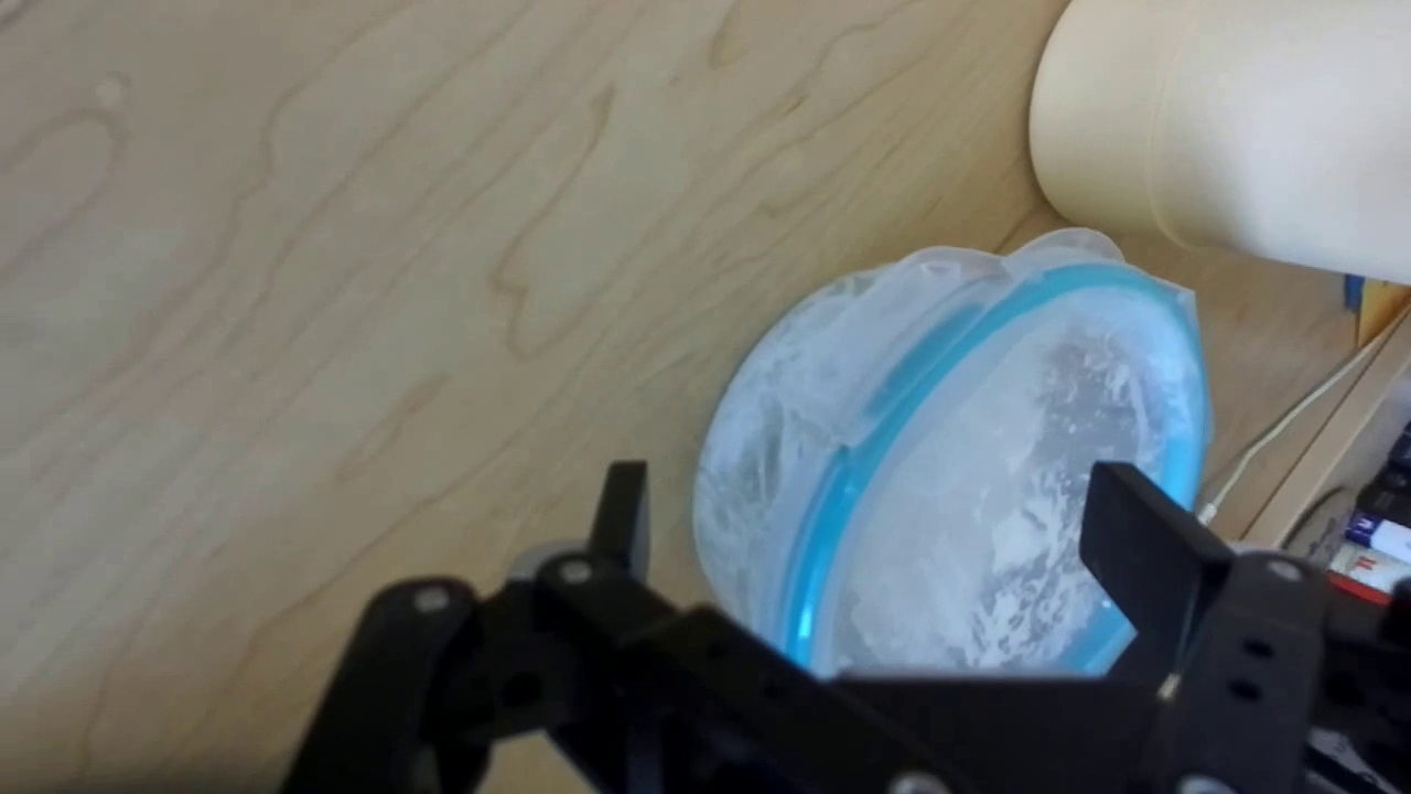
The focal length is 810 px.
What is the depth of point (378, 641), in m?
0.099
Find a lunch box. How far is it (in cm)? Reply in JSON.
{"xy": [971, 440], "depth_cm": 21.0}
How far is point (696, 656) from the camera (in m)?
0.090
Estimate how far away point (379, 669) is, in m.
0.094
